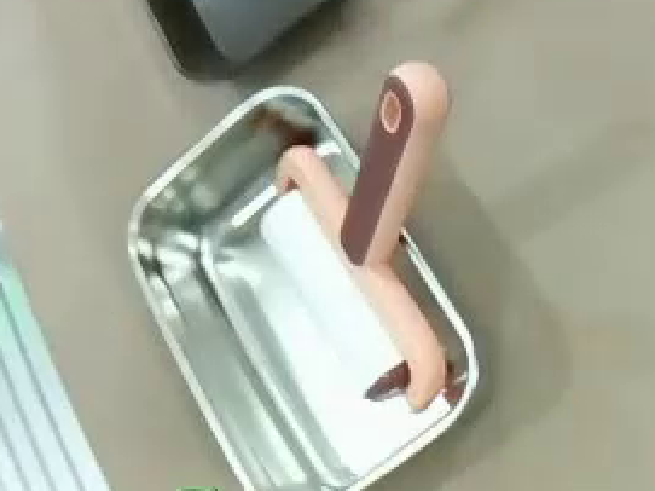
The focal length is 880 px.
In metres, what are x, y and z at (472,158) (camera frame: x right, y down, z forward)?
(0.071, -0.043, 0.428)

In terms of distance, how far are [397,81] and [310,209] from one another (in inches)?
4.80

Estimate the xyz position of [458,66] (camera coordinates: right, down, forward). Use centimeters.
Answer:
(6.5, -9.2, 44.1)

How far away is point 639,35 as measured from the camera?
0.399 metres

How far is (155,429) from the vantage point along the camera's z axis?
0.489 m

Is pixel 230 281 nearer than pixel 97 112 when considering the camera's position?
Yes

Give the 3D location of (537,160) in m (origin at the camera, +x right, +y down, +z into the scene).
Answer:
(0.100, -0.041, 0.412)

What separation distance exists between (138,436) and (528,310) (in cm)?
23.9

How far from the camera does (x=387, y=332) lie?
376 mm

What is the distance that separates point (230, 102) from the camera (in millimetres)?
506

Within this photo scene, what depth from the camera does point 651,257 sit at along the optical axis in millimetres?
378

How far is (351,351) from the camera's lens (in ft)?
1.304

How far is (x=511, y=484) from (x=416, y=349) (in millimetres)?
86

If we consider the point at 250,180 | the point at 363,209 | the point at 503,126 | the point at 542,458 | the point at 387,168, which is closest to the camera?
the point at 387,168

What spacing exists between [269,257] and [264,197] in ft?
0.109

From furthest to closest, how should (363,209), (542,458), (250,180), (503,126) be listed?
(250,180) → (503,126) → (542,458) → (363,209)

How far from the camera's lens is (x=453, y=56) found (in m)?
0.444

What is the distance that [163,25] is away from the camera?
1.667 feet

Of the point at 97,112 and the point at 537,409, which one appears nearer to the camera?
the point at 537,409

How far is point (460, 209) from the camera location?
1.400 feet

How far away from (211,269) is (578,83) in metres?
0.220

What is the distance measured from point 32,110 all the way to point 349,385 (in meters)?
0.314
